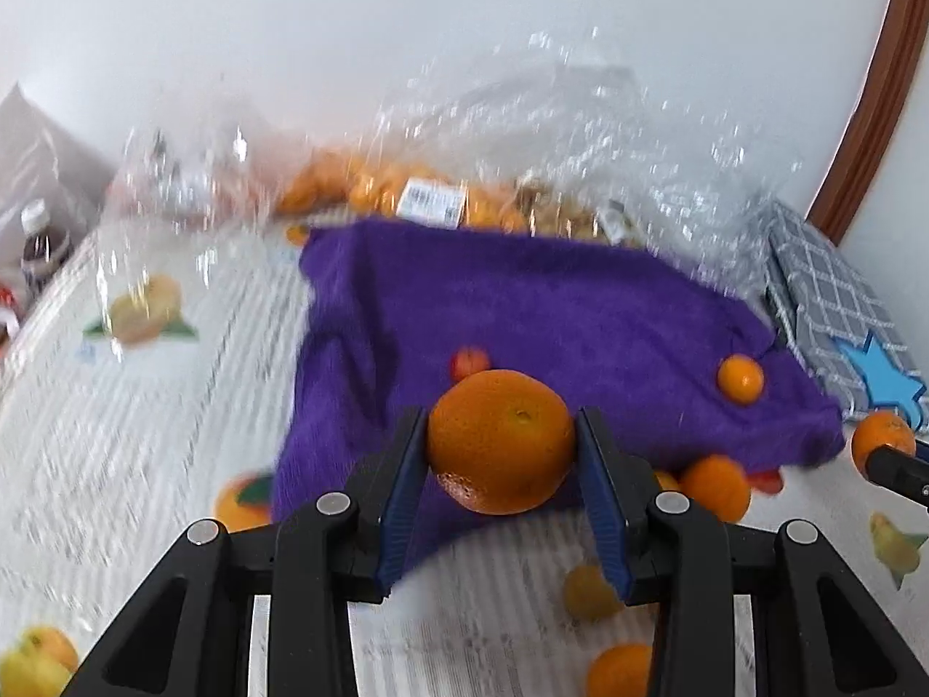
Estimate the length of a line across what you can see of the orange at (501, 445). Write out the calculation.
True size ≈ 4.0 cm
Edge pixels: (501, 369), (501, 516)
Apparent size = 516 - 369 = 147 px
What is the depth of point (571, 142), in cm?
43.5
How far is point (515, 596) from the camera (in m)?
0.161
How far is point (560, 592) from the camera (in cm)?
16.6
